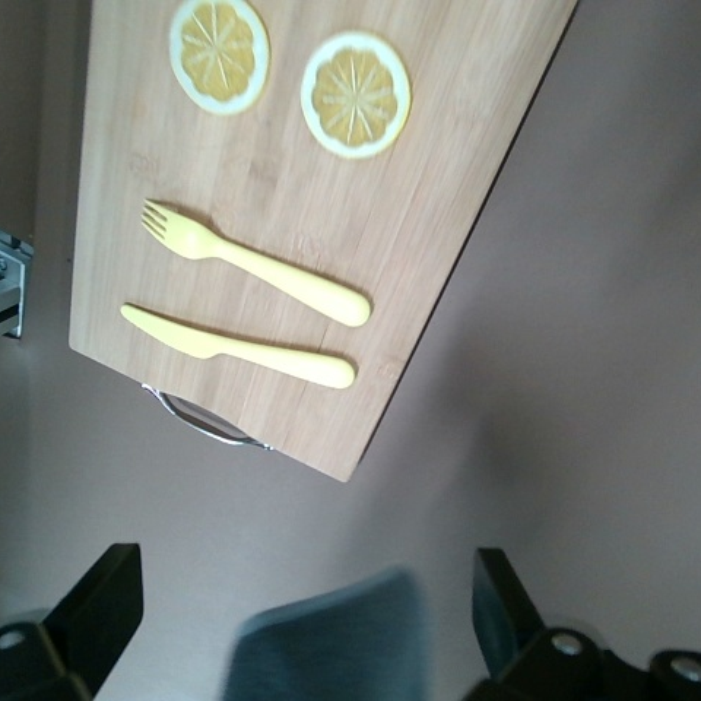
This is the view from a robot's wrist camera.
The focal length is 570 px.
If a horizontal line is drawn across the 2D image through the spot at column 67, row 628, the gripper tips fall above it.
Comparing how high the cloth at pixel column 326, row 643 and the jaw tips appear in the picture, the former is lower.
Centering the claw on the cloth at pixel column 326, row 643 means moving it 0 cm right and 9 cm down.
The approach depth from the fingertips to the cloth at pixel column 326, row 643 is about 9 cm.
